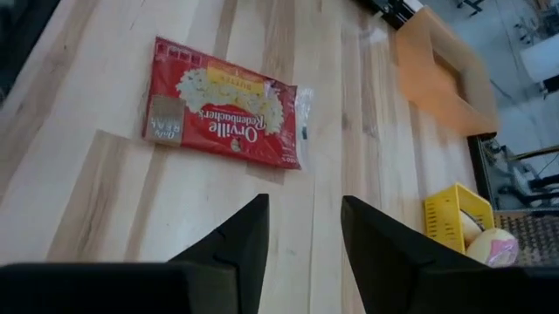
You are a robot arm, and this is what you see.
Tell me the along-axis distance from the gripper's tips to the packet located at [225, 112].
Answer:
176 millimetres
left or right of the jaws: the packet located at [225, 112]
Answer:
left
